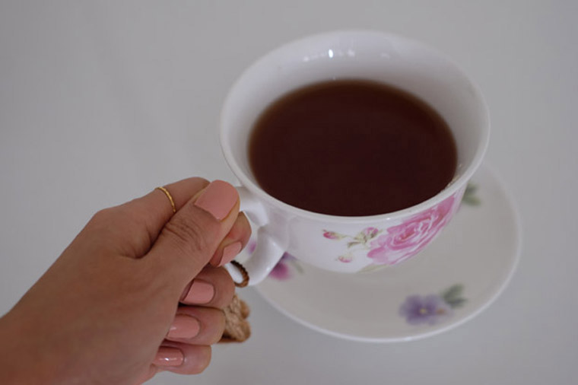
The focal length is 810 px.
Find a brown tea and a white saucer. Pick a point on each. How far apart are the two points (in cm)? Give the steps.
Brown tea: pixel (352, 148), depth: about 32.9 cm
White saucer: pixel (411, 281), depth: about 32.8 cm
Gap in the image plane: about 5.9 cm
Depth gap = 32.9 - 32.8 = 0.1 cm
Straight-line distance = sqrt(gap in the image plane^2 + depth gap^2) = sqrt(5.9^2 + 0.1^2) = 5.9 cm
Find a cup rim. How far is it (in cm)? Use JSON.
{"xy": [356, 218], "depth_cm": 26.4}
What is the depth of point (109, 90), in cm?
42.6
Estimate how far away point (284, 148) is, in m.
0.329
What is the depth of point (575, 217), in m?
0.349
